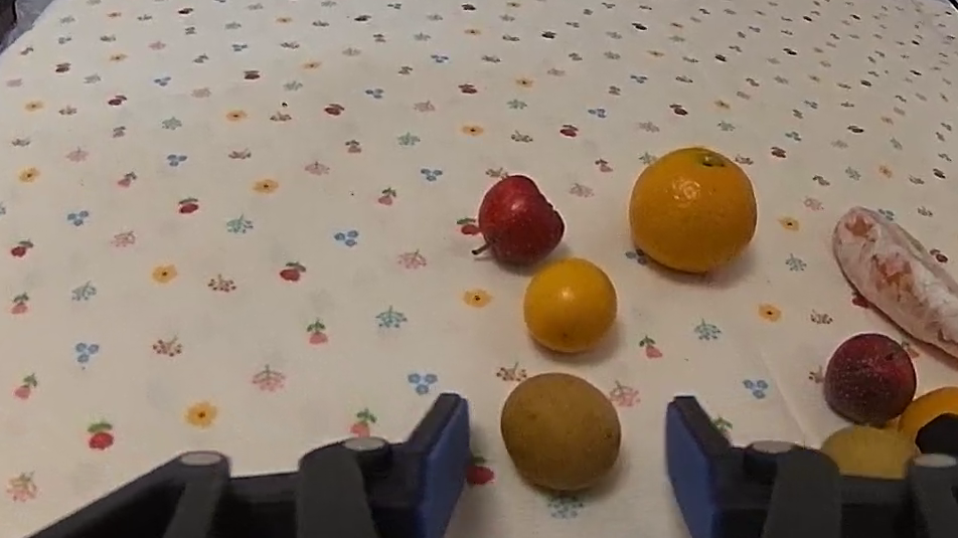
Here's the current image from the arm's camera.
Measured across, the brownish-green fruit at (x=560, y=424) comes to 25 millimeters.
The small orange at (x=571, y=302) is approximately 24 millimeters in width.
The large orange at (x=693, y=211) measures 39 millimeters across.
The 3D distance between the large orange at (x=693, y=211) and the brownish-green fruit at (x=560, y=424) comes to 87 millimeters.
As for the brownish-green fruit at (x=560, y=424) and the large orange at (x=693, y=211), the farther away is the large orange.
